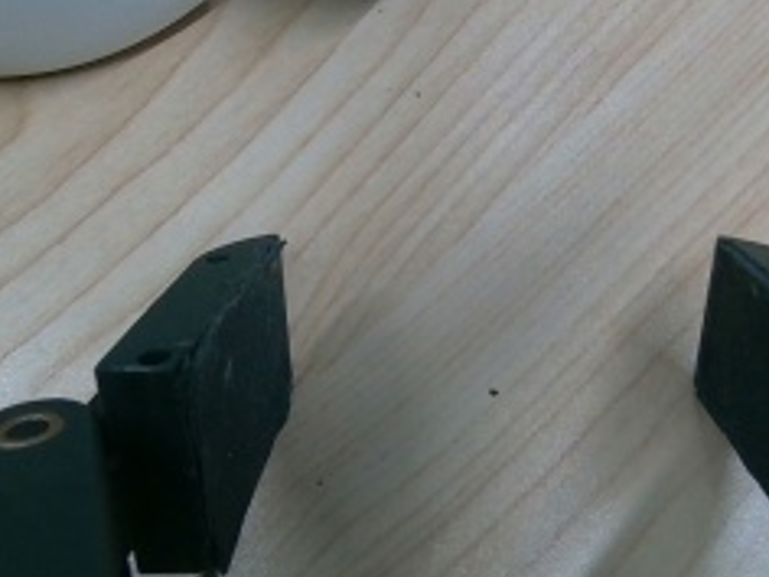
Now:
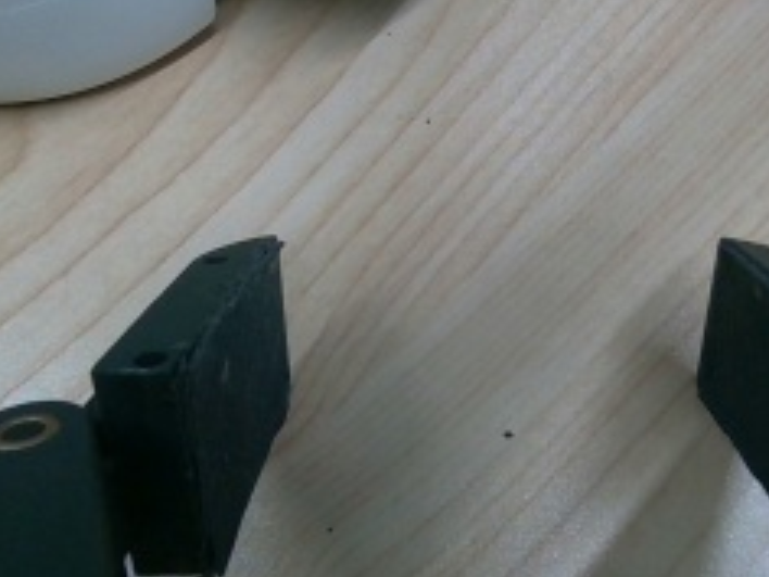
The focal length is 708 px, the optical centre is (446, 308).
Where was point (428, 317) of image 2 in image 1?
[416, 281]
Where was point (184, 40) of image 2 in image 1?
[179, 16]
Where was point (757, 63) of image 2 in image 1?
[740, 38]
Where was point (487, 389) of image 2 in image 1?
[473, 349]
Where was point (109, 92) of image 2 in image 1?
[105, 67]
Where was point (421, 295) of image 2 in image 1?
[410, 259]
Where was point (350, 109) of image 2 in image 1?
[341, 82]
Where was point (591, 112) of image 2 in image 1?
[577, 85]
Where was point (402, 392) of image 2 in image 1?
[391, 352]
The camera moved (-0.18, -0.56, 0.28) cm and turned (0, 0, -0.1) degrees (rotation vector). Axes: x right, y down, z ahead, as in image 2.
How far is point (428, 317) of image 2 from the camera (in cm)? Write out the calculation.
Match in image 1: (416, 281)
Lens distortion: small
Without the rotation = (416, 281) rotated by (0, 0, 0.1) degrees = (416, 281)
Parallax in y = 281 - 317 = -36 px
Pixels from centre = 281 - 308 = -27 px
Depth = (focal length * move down - pixels from centre * move ahead) / parallax = (708 * (-0.56) - (-27) * 0.28) / (-36) = (-396.48 - (-7.56)) / (-36) = -388.92 / (-36) = 10.8 cm
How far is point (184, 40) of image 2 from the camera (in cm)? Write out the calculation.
Match in image 1: (179, 16)
Lens distortion: small
Without the rotation = (179, 16) rotated by (0, 0, 0.1) degrees = (180, 16)
Parallax in y = 16 - 40 = -24 px
Pixels from centre = 16 - 308 = -292 px
Depth = (focal length * move down - pixels from centre * move ahead) / parallax = (708 * (-0.56) - (-292) * 0.28) / (-24) = (-396.48 - (-81.76)) / (-24) = -314.72 / (-24) = 13.1 cm
